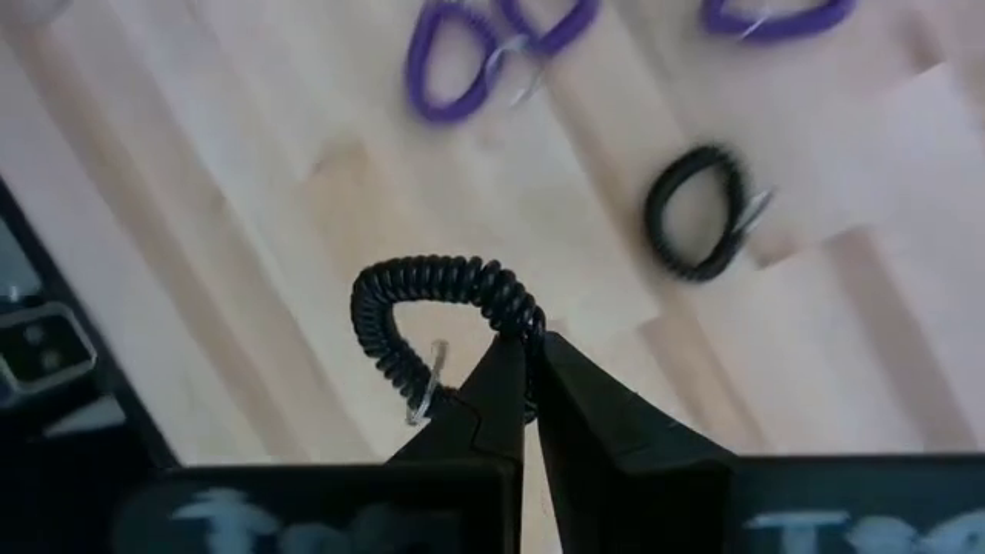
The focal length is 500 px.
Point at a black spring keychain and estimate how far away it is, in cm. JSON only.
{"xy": [710, 156], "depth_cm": 20.6}
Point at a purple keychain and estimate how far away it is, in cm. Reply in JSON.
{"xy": [767, 30], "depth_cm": 19.1}
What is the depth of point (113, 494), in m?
0.335
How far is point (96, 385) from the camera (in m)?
0.319
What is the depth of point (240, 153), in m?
0.269
